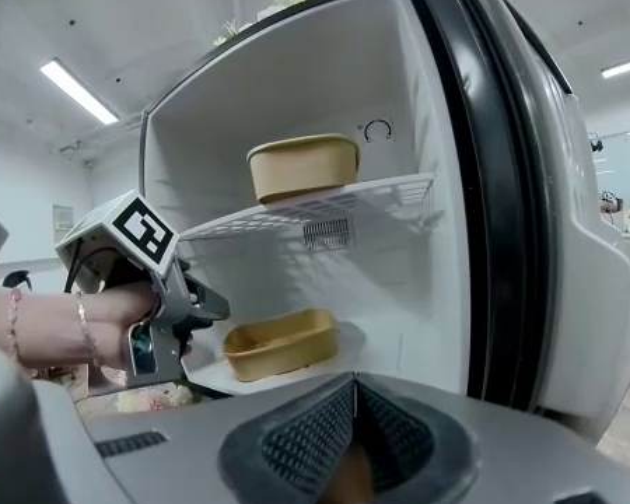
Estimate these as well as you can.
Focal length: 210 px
Query: What's the camera's distance to the door at column 546, row 242 in cm? Just the number.
Result: 7.0
Query: Is point column 259, row 387 in excess of 10 centimetres from the lens?
Result: Yes.
Query: From where this photo was taken, how far away is point column 389, row 254 in cm? Just the number.
Result: 34.8
Query: Determine whether point column 265, row 147 or point column 426, row 219 is closer to the camera.
Result: point column 265, row 147
Query: What is the depth value of point column 408, row 91 in cm? Just the number.
Result: 19.6
Query: Which is at less depth: point column 256, row 207 or point column 335, row 248?
Result: point column 256, row 207
Query: Give the 3D distance separating point column 265, row 147 and the door at column 546, row 242. [cm] Just the number.
Result: 22.2
Query: Any idea how far point column 259, row 387 is from point column 335, row 248 in cm? Just the number.
Result: 25.7
